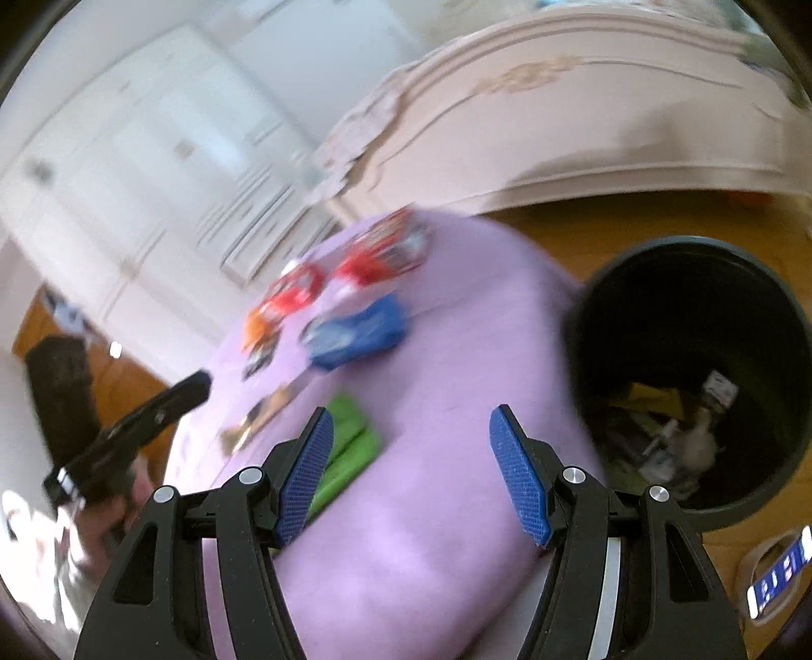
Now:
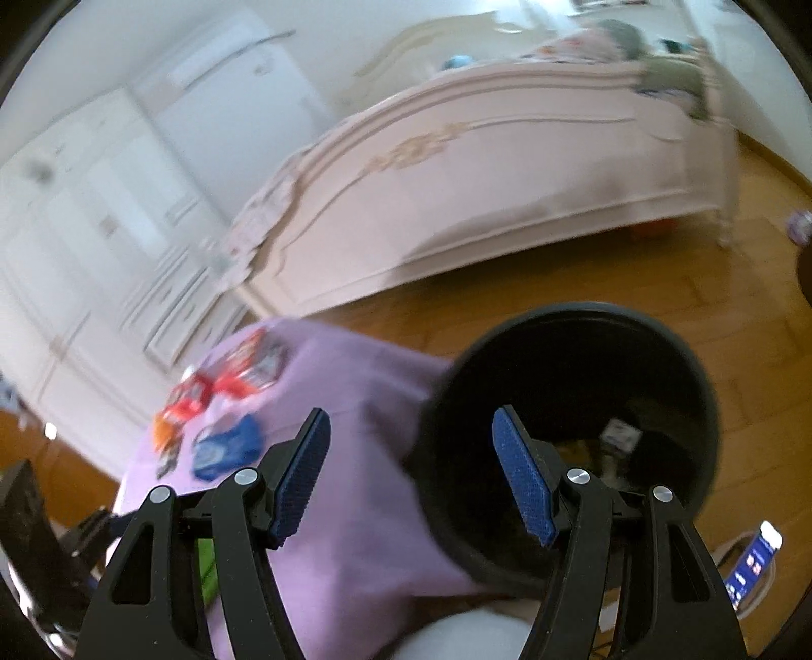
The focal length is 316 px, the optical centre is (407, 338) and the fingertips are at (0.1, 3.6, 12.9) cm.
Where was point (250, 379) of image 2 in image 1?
[389, 259]
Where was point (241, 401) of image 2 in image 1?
[369, 286]
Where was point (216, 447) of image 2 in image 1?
[342, 331]
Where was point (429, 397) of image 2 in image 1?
[569, 309]
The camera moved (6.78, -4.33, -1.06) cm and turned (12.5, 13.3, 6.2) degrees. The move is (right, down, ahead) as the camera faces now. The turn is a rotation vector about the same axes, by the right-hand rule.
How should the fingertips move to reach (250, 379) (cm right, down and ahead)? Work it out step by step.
Match in image 1: (389, 259)
Lens distortion: too large to triangulate
Depth ≈ 26.4 cm
Right of the camera ≈ -14.4 cm
Down from the camera ≈ 3.7 cm
Offset = (right, down, depth) - fingertips = (-14.4, 3.7, 26.4) - (0.1, 3.6, 12.9) = (-14.5, 0.1, 13.5) cm
Between the fingers? no
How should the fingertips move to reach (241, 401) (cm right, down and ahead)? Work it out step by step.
Match in image 1: (369, 286)
Lens distortion: too large to triangulate
Depth ≈ 29.6 cm
Right of the camera ≈ -17.5 cm
Down from the camera ≈ 6.6 cm
Offset = (right, down, depth) - fingertips = (-17.5, 6.6, 29.6) - (0.1, 3.6, 12.9) = (-17.6, 3.0, 16.7) cm
Between the fingers? no
